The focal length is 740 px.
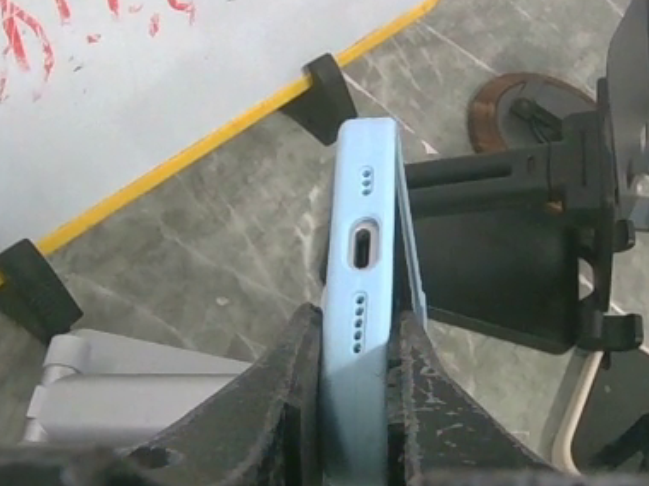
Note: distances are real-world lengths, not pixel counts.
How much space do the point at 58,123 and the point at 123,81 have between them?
0.028 meters

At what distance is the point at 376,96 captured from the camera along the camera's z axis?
0.369 metres

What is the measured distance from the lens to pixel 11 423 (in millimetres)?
248

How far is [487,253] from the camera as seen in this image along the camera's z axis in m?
0.327

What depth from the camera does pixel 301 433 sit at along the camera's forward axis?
0.304 feet

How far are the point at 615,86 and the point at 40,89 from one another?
8.95 inches

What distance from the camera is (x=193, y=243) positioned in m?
0.300

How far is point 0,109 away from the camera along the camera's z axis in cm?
23.7

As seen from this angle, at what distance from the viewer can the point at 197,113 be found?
0.945ft

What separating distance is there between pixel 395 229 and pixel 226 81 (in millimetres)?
177

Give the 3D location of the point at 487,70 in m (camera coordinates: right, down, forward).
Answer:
(0.091, -0.096, 0.402)

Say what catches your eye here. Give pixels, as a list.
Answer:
- white stand [120,381]

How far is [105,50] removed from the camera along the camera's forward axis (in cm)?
25.7

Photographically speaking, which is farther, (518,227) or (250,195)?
(518,227)

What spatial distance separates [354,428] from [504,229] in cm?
23.5

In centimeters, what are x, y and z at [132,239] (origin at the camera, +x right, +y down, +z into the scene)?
(-7.3, -0.1, 29.4)

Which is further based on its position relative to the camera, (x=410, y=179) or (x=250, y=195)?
(x=250, y=195)

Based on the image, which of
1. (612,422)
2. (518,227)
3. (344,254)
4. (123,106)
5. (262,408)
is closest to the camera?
(262,408)
